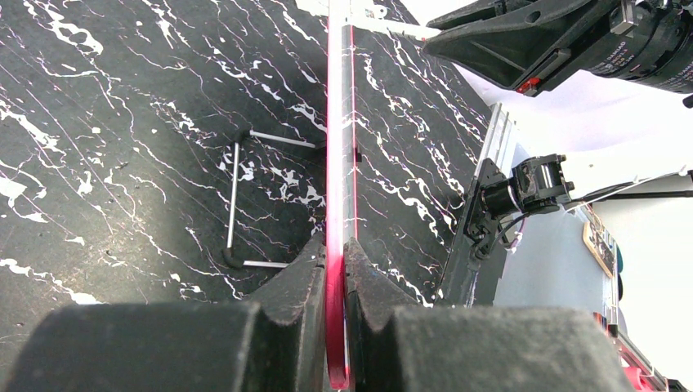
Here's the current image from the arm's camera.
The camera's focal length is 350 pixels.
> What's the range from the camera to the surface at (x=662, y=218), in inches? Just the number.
47.6
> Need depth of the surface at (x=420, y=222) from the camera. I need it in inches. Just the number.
21.3
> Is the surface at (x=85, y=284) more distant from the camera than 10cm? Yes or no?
yes
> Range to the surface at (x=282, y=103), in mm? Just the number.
450
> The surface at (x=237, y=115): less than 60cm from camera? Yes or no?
yes
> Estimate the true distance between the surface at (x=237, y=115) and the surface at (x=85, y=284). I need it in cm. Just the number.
22.6
